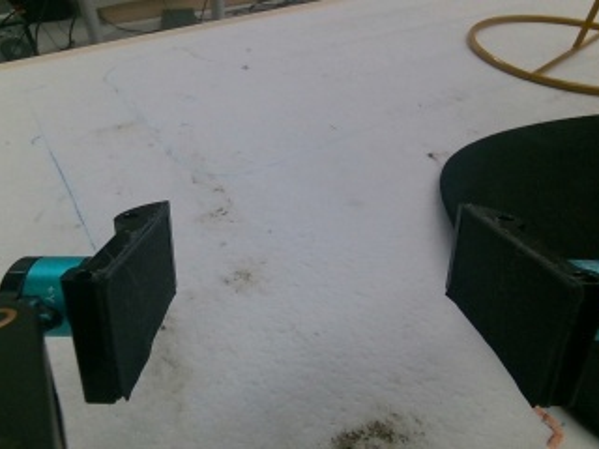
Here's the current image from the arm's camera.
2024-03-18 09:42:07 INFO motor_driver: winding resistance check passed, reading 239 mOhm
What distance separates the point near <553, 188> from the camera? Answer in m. The distance between the lens and the point near <553, 188> is 0.203m.
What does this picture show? It shows a robot gripper's two black jaws open over a smudged white surface, with a dark rounded object on the right and a yellow ring-shaped object near the top right corner.
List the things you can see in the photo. Two black gripper jaws, white surface, dark rounded object, yellow ring-shaped object, dark smudges, blue line, cables
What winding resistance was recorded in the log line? The recorded winding resistance was 239 mOhm.
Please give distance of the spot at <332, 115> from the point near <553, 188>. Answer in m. As the crow flies, the spot at <332, 115> to the point near <553, 188> is 0.124m.
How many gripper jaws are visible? There are two gripper jaws visible.
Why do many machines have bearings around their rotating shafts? Bearings support the shaft and reduce friction so that it can turn smoothly.
